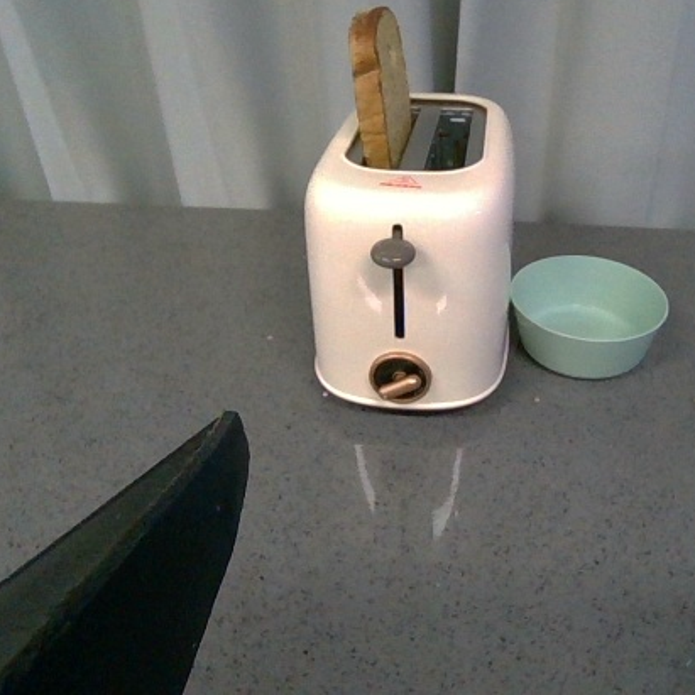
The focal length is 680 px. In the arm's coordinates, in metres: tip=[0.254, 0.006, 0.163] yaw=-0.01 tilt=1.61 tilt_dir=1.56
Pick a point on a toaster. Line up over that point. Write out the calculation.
Toaster: at (411, 279)
Where the gripper would land: below the image
Offset right in the image ≈ -0.027 m
Offset up in the image ≈ 0.270 m
Image right, in the arm's axes = (cos(yaw), sin(yaw)) = (cos(-0.01), sin(-0.01)) = (1.000, -0.010)
Image up, in the arm's axes = (-sin(yaw), cos(yaw)) = (0.010, 1.000)
Move = offset right × image right + offset up × image up = -0.027 × (1.000, -0.010) + 0.270 × (0.010, 1.000) = (-0.024, 0.270) m
New position = tip + move = (0.254, 0.006) + (-0.024, 0.270) = (0.230, 0.276) m
Distance to move = √((-0.024)² + 0.270²) = 0.271 m
Lined up before the move (within 0.02 m)? 0.271 ≥ 0.02, so no
